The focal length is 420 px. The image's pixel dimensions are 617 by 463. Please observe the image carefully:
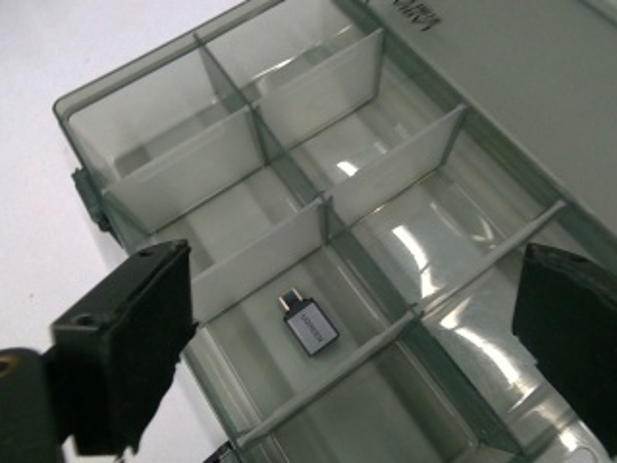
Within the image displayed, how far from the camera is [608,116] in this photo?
0.621 feet

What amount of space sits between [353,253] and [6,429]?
11.6 centimetres

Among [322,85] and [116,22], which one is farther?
[116,22]

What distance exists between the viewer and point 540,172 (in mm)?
140

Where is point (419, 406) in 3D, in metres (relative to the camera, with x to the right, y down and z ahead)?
(0.041, 0.064, 0.153)

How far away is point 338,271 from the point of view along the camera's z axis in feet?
0.570

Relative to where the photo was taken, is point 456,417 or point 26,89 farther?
point 26,89

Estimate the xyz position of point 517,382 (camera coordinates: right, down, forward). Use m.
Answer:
(0.078, 0.057, 0.155)

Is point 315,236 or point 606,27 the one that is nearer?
point 315,236

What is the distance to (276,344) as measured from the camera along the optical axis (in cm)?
16.6

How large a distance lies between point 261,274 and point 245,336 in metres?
0.026

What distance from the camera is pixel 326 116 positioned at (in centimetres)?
19.4

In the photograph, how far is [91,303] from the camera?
0.226 feet

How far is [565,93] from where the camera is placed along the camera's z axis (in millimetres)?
196

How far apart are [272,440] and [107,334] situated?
0.111 metres

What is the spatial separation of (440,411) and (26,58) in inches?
10.93

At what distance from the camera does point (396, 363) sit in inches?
6.26

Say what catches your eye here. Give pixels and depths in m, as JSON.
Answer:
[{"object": "small dark adapter", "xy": [307, 326], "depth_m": 0.162}, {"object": "hinged lid", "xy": [569, 116], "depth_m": 0.191}, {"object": "compartment box", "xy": [367, 193], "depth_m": 0.163}]
